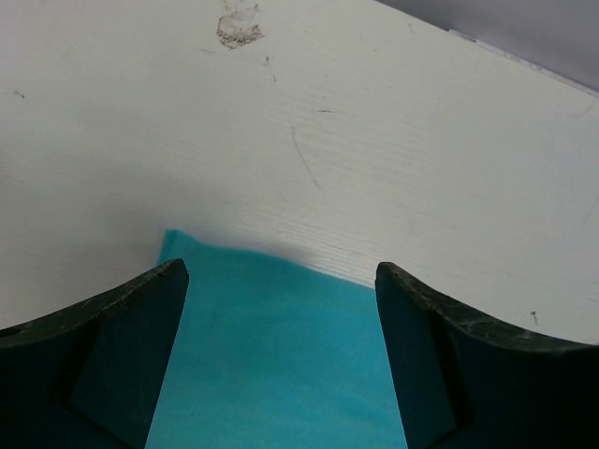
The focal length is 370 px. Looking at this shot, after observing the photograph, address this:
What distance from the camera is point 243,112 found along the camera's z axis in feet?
0.690

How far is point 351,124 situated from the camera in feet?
0.736

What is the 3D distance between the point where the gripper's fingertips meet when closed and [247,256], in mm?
61

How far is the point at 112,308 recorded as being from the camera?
95mm

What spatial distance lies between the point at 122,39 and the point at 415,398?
0.219 metres

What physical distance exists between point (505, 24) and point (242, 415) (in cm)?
29.2

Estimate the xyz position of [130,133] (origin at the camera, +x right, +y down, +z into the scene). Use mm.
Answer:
(-87, -51, 197)

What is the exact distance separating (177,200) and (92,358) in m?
0.127

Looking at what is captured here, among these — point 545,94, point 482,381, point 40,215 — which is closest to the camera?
point 482,381

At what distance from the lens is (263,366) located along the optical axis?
8.12 inches

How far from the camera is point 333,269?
0.713 ft

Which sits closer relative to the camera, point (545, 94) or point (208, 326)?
point (208, 326)

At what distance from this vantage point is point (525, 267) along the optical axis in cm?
24.6

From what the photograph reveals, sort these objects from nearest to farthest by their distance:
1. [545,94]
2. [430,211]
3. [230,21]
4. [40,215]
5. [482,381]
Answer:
[482,381] → [40,215] → [230,21] → [430,211] → [545,94]

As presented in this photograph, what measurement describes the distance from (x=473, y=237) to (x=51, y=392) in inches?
9.34

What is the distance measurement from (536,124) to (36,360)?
30.3 centimetres

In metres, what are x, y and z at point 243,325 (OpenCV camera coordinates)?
(-0.027, 0.054, 0.205)

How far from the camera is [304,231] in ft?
0.705

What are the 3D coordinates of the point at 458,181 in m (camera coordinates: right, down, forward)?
(0.108, -0.030, 0.238)

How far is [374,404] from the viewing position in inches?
8.57

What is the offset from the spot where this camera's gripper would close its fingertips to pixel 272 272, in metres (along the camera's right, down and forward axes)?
(-0.006, 0.009, 0.060)

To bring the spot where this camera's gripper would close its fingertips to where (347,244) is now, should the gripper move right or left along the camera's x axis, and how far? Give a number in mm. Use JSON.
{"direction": "right", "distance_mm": 38}

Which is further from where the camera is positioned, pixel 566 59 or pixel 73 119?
pixel 566 59

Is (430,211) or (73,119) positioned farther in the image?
(430,211)

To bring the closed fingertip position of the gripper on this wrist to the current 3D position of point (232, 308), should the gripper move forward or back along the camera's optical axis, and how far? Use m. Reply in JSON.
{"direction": "forward", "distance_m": 0.054}

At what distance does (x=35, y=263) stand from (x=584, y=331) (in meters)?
0.346

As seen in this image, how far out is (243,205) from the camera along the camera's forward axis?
208 mm
